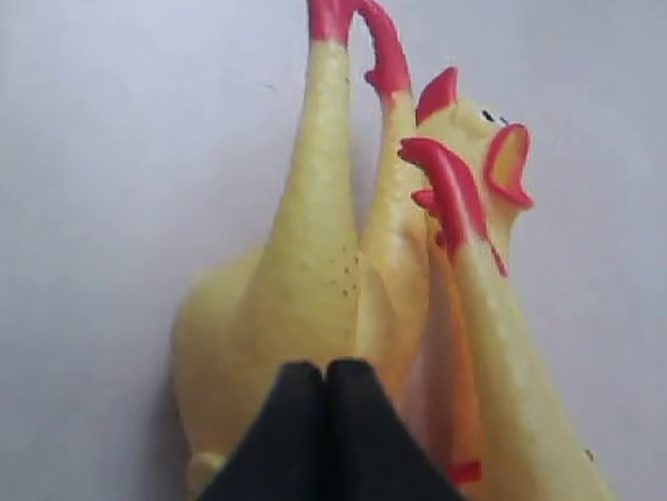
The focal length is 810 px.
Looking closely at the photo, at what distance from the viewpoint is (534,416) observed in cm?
19.7

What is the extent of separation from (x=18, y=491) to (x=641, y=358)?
0.862 feet

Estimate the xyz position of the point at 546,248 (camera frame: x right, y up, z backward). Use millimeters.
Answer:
(97, 1, -373)

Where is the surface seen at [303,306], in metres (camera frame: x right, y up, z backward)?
(-0.009, -0.016, -0.234)

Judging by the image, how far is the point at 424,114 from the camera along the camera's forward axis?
0.344 m

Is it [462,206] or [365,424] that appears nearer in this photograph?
[365,424]

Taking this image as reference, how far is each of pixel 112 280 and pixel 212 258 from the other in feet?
0.128

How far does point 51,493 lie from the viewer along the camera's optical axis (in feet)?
0.926

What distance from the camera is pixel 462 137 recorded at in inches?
12.65

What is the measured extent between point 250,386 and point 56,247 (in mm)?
111

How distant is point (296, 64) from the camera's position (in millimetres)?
358

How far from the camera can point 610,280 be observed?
0.378 m

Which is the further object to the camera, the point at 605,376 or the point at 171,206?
the point at 605,376

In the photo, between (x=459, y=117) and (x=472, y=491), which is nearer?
(x=472, y=491)

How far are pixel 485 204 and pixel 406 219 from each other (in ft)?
0.121

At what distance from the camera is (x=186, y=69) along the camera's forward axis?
1.116 feet

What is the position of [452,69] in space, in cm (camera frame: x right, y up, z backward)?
(5.1, 7.8, -34.5)

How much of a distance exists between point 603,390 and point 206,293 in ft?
0.632

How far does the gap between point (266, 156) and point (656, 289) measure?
0.193 meters

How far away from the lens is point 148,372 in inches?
11.90

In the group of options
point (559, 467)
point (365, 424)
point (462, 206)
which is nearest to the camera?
point (365, 424)

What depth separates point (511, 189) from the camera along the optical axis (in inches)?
12.29

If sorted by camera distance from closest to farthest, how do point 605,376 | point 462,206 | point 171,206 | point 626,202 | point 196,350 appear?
1. point 462,206
2. point 196,350
3. point 171,206
4. point 605,376
5. point 626,202
